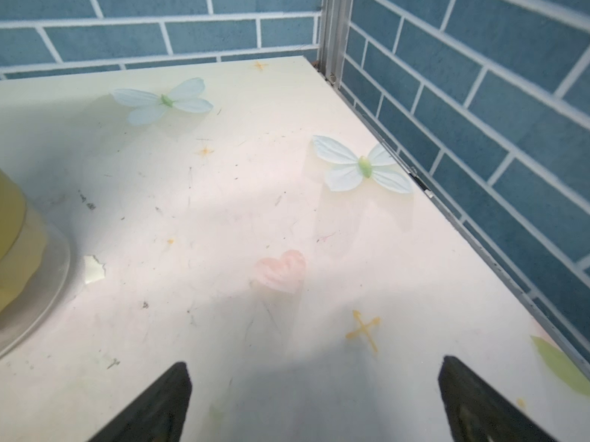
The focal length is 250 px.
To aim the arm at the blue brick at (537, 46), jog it 17 centimetres to the right and 11 centimetres up.
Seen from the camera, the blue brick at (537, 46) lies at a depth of 19 centimetres.
